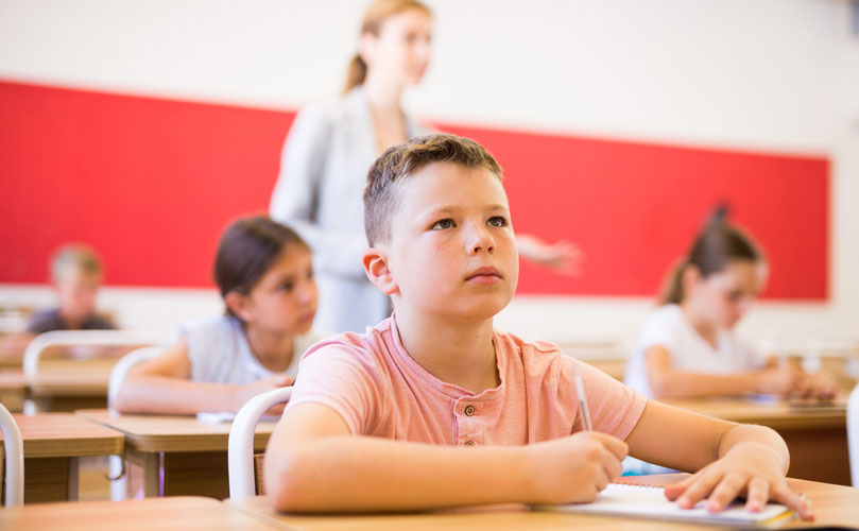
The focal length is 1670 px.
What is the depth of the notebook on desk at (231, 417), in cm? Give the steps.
Edges: (196, 419), (278, 416)
True size: about 11.9 cm
Apparent size = sqrt((278 - 196)^2 + (419 - 416)^2) = 82 px
Depth = focal length * true size / apparent size = 1670 * 11.9 / 82 = 242.4 cm
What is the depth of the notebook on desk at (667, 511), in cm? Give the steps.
Edges: (550, 506), (770, 523)
True size: about 23.0 cm
Apparent size = sqrt((770 - 550)^2 + (523 - 506)^2) = 221 px
Depth = focal length * true size / apparent size = 1670 * 23.0 / 221 = 173.8 cm
